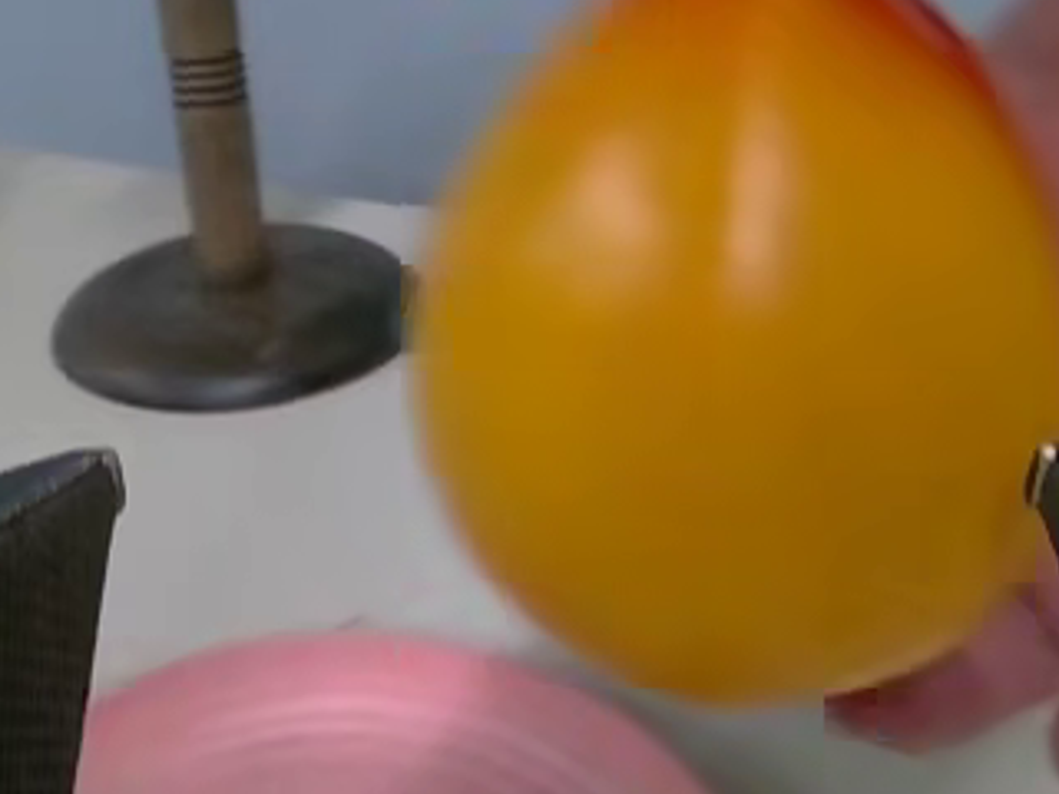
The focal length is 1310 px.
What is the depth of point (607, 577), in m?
0.12
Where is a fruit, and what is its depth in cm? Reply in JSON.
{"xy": [749, 312], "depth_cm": 10.4}
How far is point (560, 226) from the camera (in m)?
0.11
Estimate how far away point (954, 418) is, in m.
0.11
